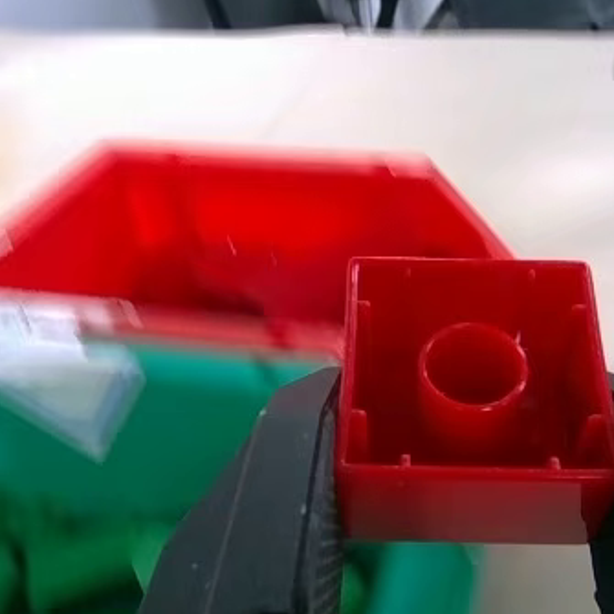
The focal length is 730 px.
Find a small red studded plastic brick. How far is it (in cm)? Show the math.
Pixel: (477, 431)
Opposite edges: (478, 541), (483, 261)
Apparent span = √((483 - 478)² + (541 - 261)²) = 280 px
Actual span ≈ 3.5 cm
Distance = focal length × actual span / apparent span = 730 × 3.5 / 280 = 9.1 cm
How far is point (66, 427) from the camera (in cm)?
20.4
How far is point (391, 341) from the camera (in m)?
0.097
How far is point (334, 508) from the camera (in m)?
0.076
